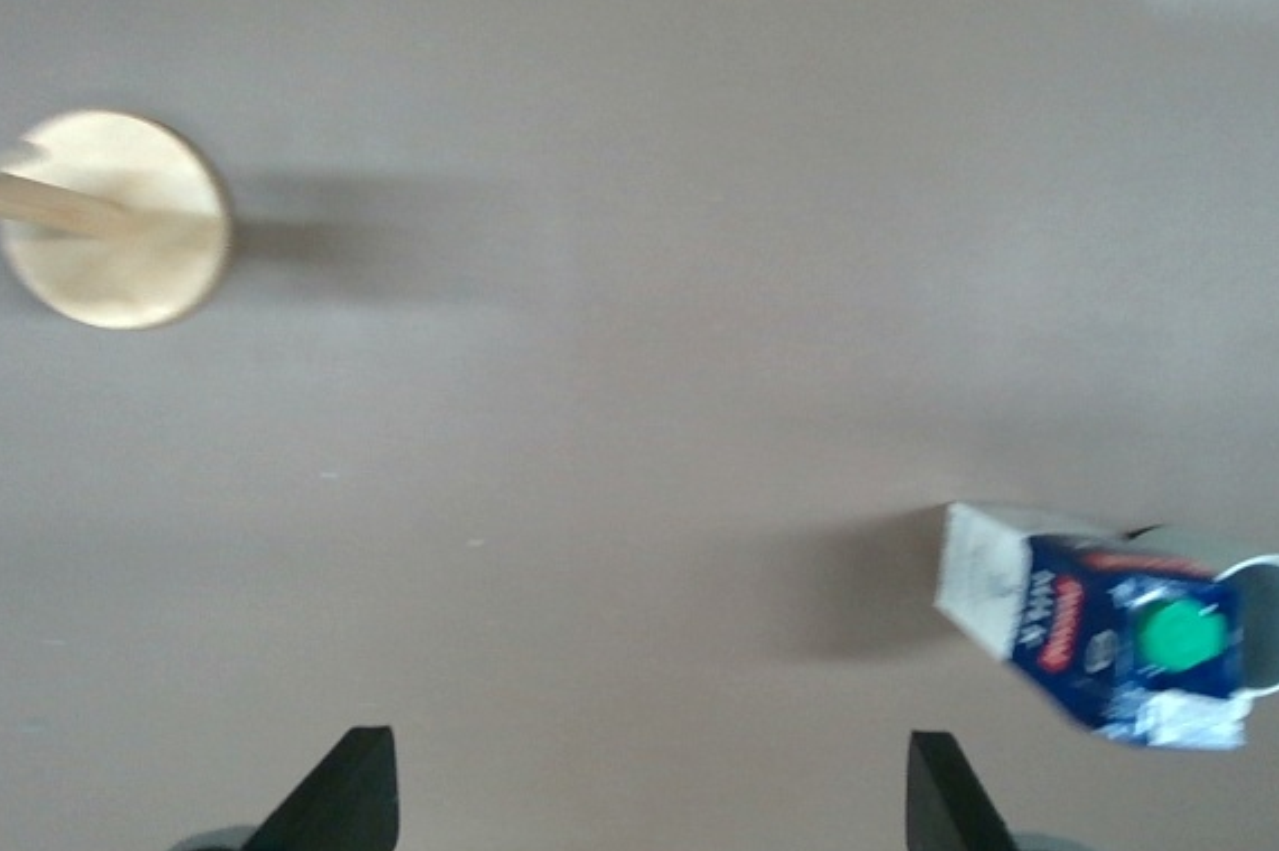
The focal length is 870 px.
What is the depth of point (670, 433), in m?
0.553
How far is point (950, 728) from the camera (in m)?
0.593
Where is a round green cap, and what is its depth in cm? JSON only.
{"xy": [1179, 634], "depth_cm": 38.1}
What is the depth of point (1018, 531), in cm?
48.5
